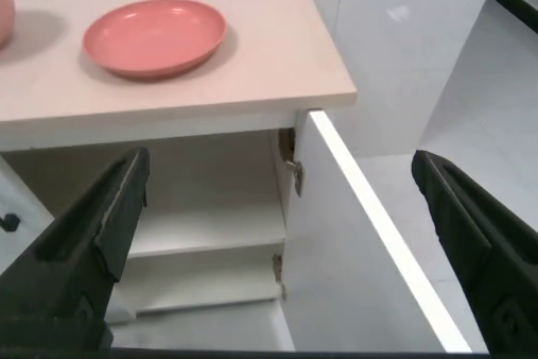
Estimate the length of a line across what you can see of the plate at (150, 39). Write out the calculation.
Real span ≈ 16.1 cm
Endpoints: (82, 46), (225, 33)
Span in the image = sqrt((225 - 82)^2 + (46 - 33)^2) = 144 px
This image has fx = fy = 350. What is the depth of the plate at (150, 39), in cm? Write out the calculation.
Distance = focal length * real span / span in the image = 350 * 16.1 / 144 = 39.1 cm
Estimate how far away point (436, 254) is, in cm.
105.3
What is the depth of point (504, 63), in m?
1.66
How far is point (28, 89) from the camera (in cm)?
36.2
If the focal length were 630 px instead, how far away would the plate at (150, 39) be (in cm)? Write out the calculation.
Distance = focal length * real span / span in the image = 630 * 16.1 / 144 = 70.4 cm
